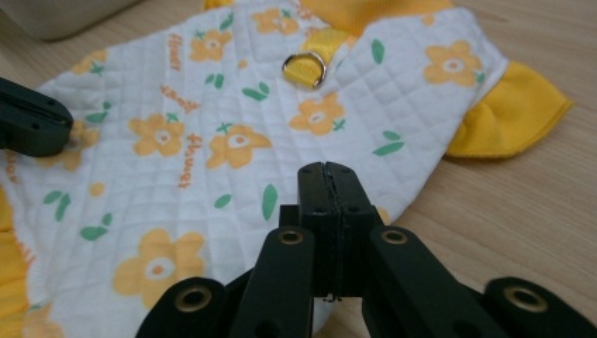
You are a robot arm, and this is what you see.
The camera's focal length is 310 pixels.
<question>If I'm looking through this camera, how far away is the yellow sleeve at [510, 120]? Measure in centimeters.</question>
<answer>Roughly 14.6cm.</answer>
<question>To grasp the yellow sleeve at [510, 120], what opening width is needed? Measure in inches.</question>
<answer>Looks like 1.2in.</answer>
